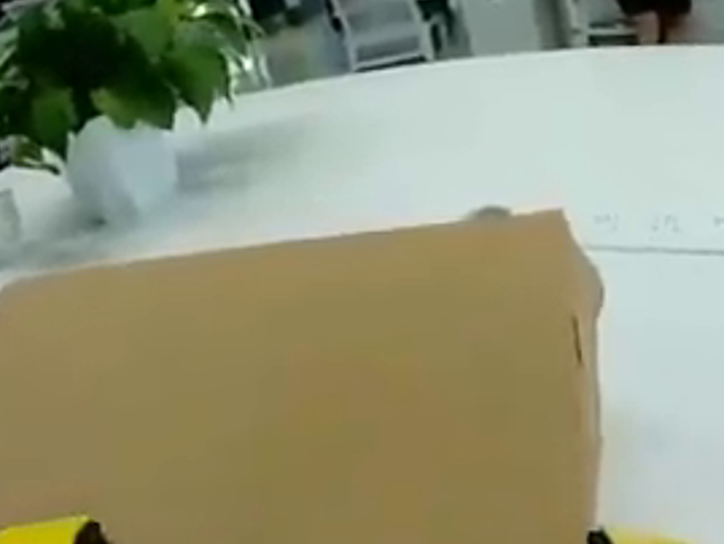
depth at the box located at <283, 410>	135 millimeters
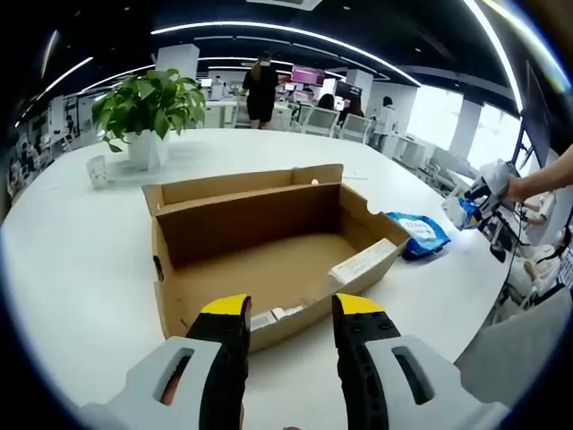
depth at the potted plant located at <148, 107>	305 millimeters
